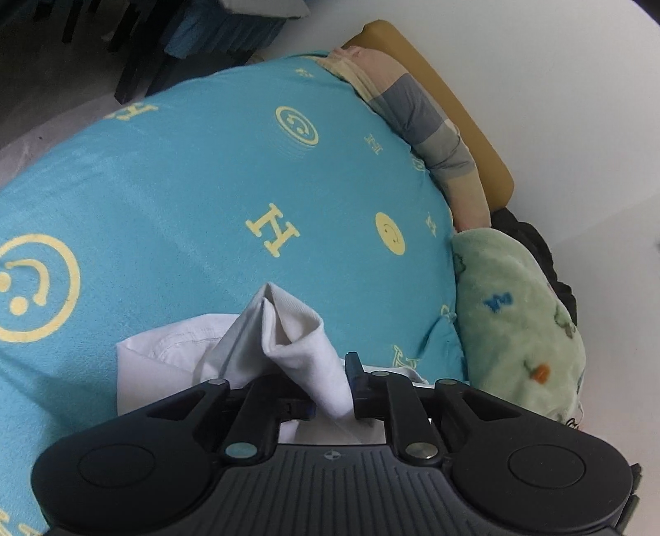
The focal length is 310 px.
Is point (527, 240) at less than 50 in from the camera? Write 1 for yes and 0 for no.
1

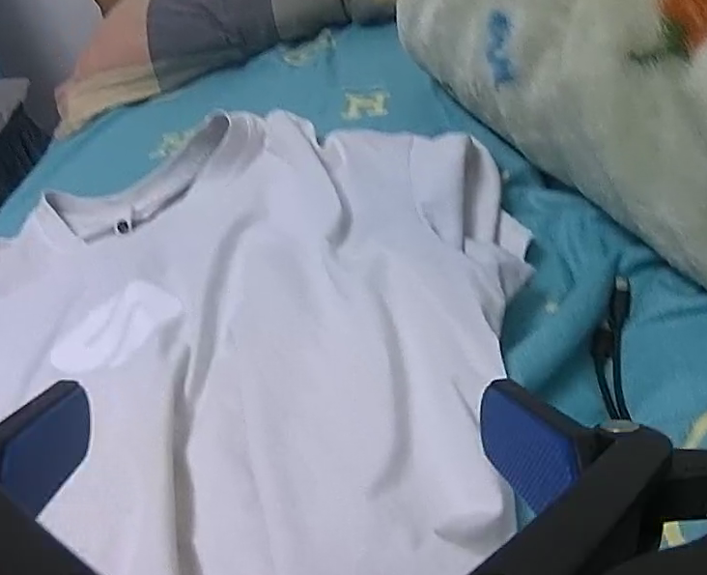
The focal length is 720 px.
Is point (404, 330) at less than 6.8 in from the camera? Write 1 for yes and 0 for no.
0

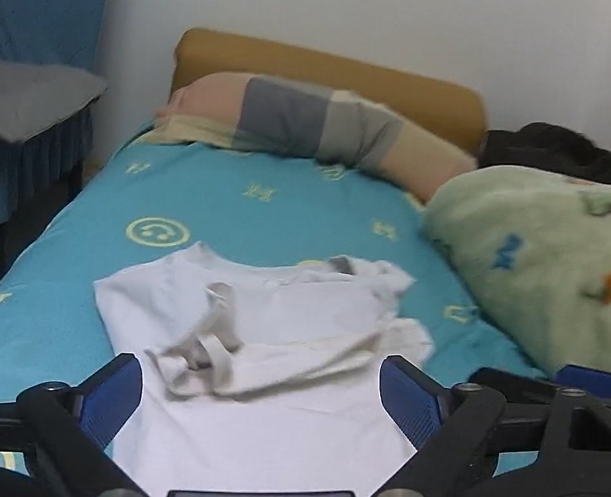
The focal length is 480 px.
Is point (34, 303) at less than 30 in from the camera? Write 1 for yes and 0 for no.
1

